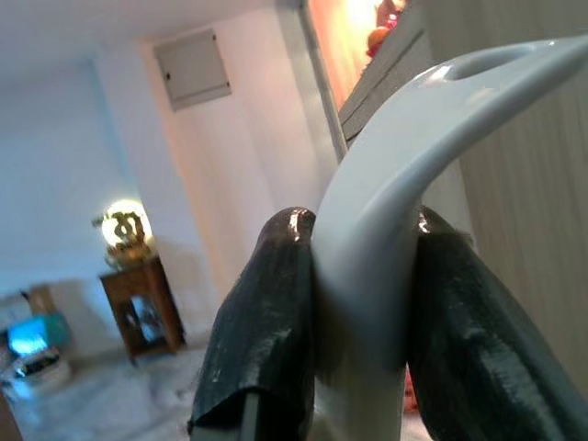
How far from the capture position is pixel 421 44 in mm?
693

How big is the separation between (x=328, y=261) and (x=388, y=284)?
1.1 cm

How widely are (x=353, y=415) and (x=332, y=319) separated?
27mm

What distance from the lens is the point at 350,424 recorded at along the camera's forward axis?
3.18 inches

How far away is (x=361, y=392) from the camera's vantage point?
76 millimetres

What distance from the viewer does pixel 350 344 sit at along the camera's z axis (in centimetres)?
7.0

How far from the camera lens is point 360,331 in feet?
0.22

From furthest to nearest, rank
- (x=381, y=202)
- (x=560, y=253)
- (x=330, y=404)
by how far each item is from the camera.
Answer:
1. (x=560, y=253)
2. (x=330, y=404)
3. (x=381, y=202)

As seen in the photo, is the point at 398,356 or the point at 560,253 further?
the point at 560,253

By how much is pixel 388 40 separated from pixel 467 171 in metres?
0.42

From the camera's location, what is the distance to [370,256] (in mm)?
61

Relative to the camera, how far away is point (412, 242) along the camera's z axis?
0.209ft

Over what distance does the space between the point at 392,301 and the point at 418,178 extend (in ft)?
0.07

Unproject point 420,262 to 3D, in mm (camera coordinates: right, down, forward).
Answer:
(22, 8, 66)

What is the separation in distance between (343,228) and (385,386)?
0.04 meters

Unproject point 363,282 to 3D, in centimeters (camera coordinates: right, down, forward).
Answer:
(1.2, 1.2, 6.3)

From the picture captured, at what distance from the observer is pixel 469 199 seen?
72.0cm

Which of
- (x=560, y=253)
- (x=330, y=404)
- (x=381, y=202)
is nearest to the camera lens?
(x=381, y=202)

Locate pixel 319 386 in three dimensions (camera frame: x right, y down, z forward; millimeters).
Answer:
(5, 36, 78)

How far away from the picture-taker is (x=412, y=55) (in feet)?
2.50

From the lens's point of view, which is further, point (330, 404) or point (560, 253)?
point (560, 253)

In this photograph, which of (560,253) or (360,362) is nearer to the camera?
(360,362)
